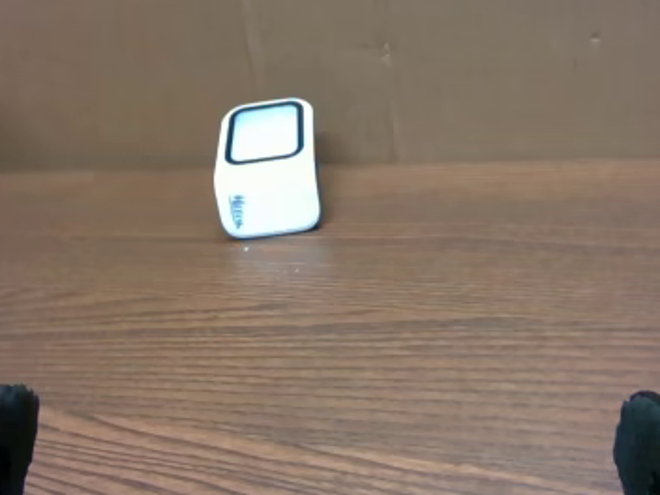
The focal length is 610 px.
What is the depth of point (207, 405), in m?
0.36
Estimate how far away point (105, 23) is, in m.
0.69
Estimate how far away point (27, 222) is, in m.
0.66
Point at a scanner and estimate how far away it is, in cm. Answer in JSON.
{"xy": [269, 171], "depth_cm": 52.3}
